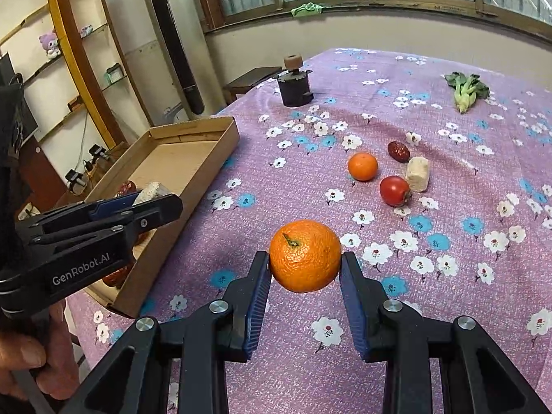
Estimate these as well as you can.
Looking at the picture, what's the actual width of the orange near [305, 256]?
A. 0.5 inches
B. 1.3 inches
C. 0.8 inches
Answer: B
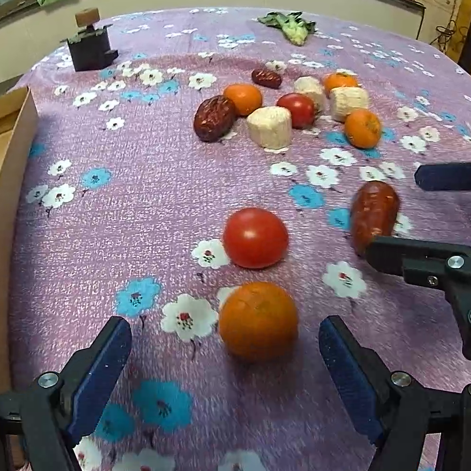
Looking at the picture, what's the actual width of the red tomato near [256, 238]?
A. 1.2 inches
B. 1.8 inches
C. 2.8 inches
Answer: A
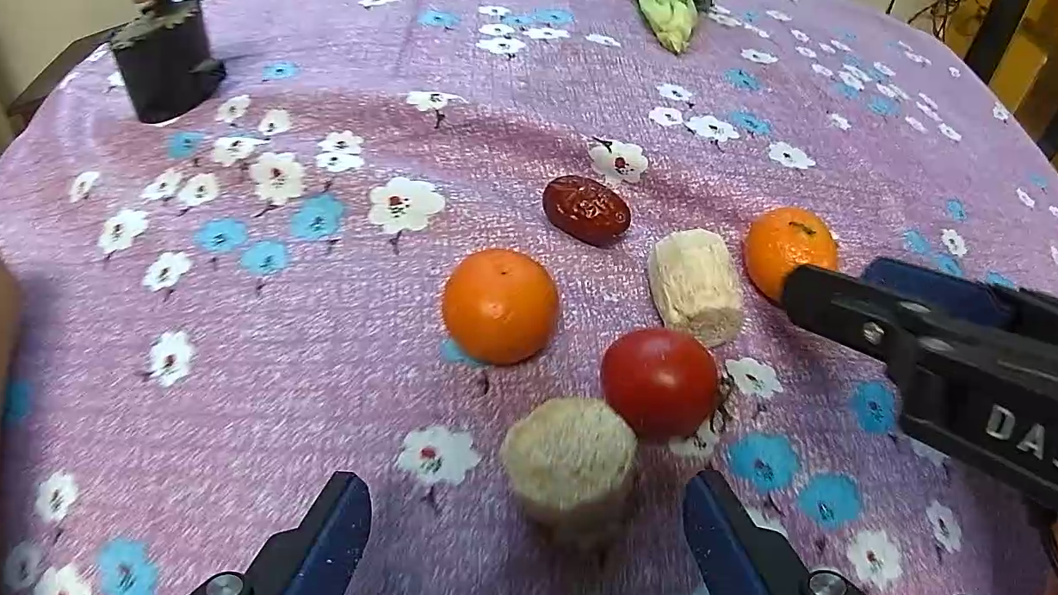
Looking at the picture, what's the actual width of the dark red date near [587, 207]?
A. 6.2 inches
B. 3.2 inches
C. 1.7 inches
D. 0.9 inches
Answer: D
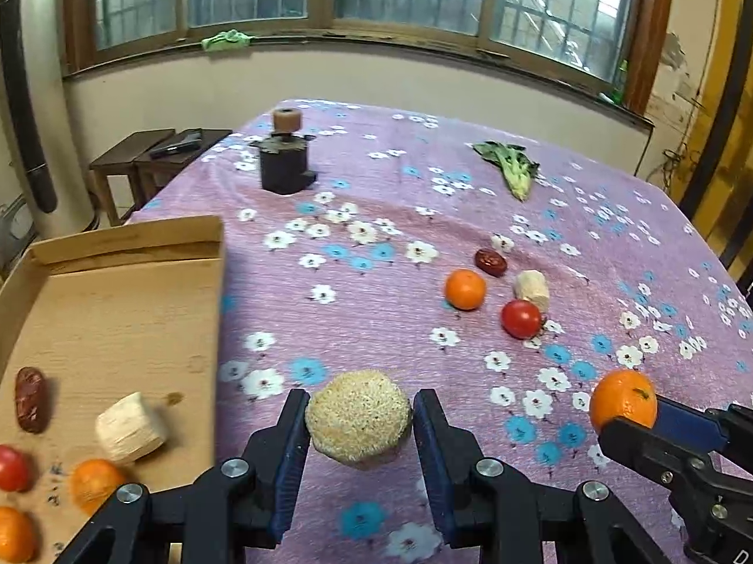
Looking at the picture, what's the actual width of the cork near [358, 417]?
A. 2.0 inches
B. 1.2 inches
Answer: B
